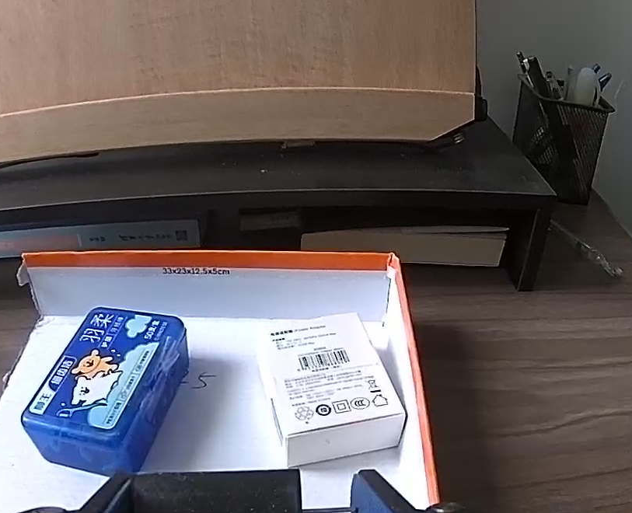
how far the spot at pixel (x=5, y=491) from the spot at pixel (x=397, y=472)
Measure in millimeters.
193 mm.

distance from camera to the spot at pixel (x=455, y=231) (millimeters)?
386 mm.

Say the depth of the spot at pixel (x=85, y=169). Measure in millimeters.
365 mm.

